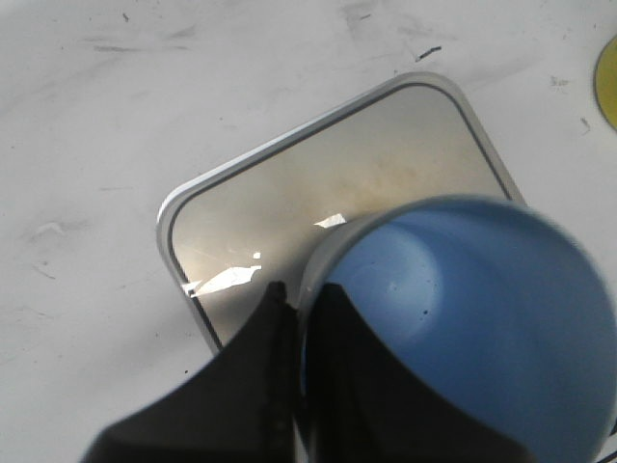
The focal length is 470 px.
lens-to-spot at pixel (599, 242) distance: 236 millimeters
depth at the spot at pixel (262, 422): 63 millimeters
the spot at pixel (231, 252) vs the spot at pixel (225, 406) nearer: the spot at pixel (225, 406)
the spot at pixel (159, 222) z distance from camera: 189 millimeters
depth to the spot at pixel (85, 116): 228 millimeters
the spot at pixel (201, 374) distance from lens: 78 millimeters
